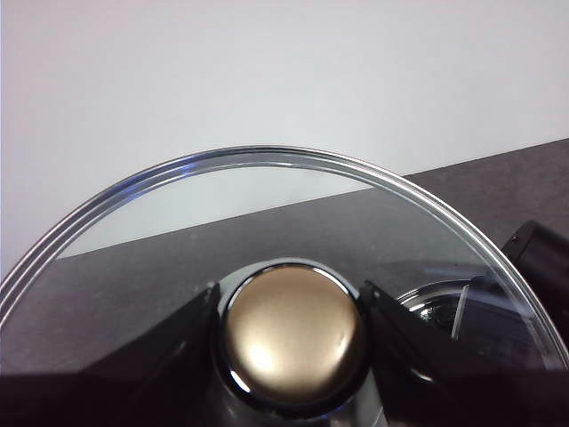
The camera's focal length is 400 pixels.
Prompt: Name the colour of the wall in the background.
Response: white or light grey

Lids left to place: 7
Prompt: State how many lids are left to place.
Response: There are 7 lids left to place.

Prompt: Of point (140,85) and the lid located at (267,187), which lies nearer to the camera?
Response: point (140,85)

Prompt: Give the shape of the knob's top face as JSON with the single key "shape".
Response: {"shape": "round"}

Prompt: Is it point (283,112) or point (107,329) that's closer to the camera?
Response: point (107,329)

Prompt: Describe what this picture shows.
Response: A close-up view of a clear lid with a metal rim and a knob in the middle, with a dark surface and a pale wall behind it.

